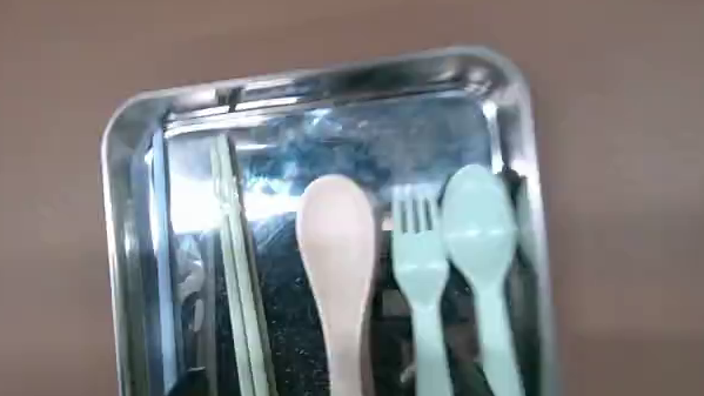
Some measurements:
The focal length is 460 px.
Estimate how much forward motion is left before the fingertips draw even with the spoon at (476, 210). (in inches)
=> 2.2 in forward.
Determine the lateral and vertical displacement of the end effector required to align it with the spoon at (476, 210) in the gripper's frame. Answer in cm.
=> Move 6.0 cm to the right and 5.0 cm up.
